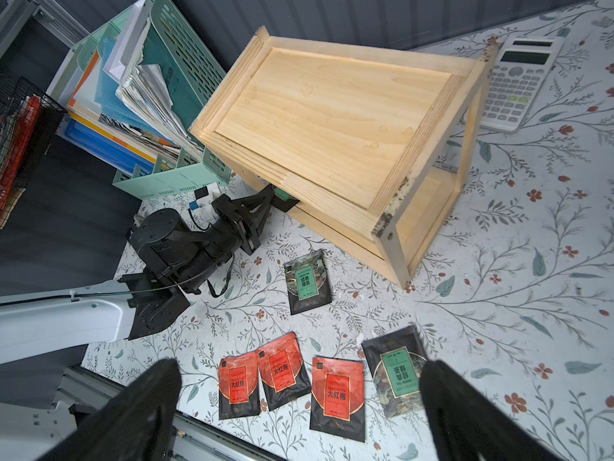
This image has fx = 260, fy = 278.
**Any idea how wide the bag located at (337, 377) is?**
around 7.5 cm

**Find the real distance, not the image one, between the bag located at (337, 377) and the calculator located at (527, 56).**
around 56.3 cm

